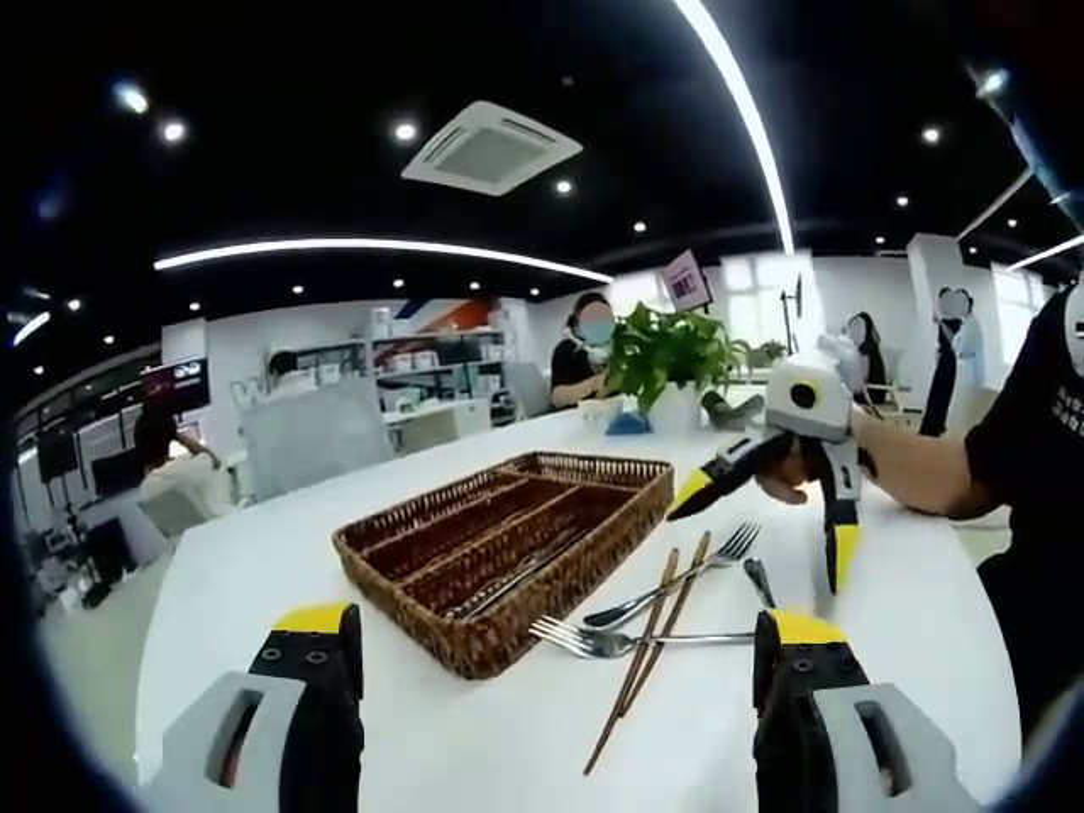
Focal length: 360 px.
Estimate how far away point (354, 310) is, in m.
4.055
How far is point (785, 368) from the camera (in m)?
0.238
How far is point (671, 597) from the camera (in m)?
0.257
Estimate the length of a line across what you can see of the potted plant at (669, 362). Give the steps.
Real span: about 24.7 cm
Edges: (617, 325), (705, 389)
Apparent span = sqrt((705 - 617)^2 + (389 - 325)^2) = 109 px
